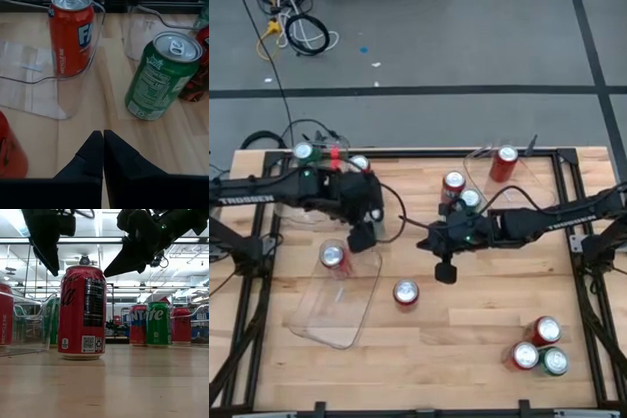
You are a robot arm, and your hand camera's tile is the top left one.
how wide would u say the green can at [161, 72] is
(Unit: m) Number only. 0.064
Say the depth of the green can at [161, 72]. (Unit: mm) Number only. 216
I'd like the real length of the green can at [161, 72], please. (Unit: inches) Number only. 5.1
